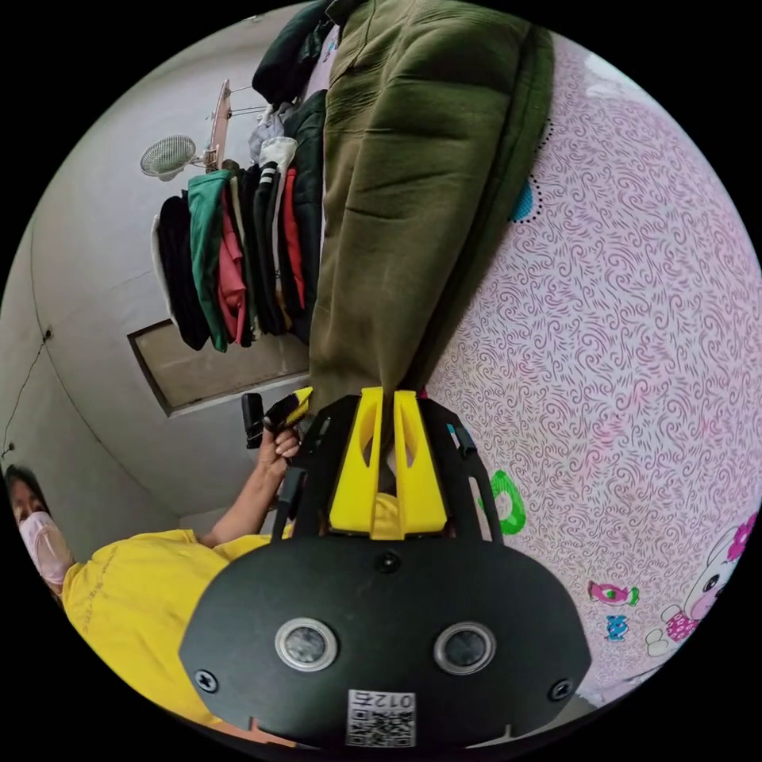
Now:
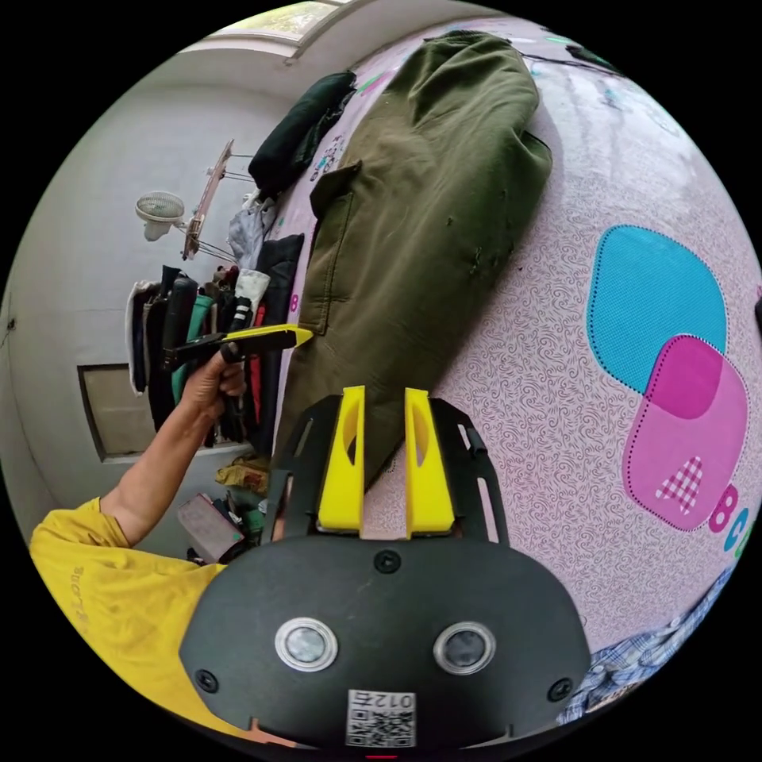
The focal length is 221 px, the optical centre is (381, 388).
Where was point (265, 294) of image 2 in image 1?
[294, 158]
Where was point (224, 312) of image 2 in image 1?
[245, 181]
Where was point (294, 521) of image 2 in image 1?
on the gripper
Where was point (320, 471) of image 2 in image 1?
on the gripper
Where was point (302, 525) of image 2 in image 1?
on the gripper
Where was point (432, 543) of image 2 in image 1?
on the gripper
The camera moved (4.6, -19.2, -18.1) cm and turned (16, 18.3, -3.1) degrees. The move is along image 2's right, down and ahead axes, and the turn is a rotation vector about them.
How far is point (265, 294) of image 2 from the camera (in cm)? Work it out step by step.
In image 1: (294, 158)
Lens distortion: too large to triangulate
Estimated depth ≈ 58.0 cm
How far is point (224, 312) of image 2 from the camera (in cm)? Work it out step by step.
In image 1: (245, 181)
Lens distortion: too large to triangulate
Estimated depth ≈ 50.7 cm
